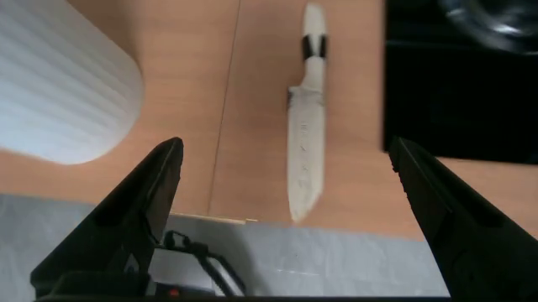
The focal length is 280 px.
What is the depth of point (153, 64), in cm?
37.3
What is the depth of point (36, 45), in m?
0.21
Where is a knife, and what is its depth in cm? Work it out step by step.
Location: (306, 164)
Opposite edges: (287, 113), (324, 114)
Size in the image = √((324 − 287)² + (114 − 113)²) = 37 px
Real size ≈ 4.5 cm
Distance from the camera = focal length × real size ÷ size in the image = 280 × 4.5 ÷ 37 = 34.1 cm
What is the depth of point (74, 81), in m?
0.25
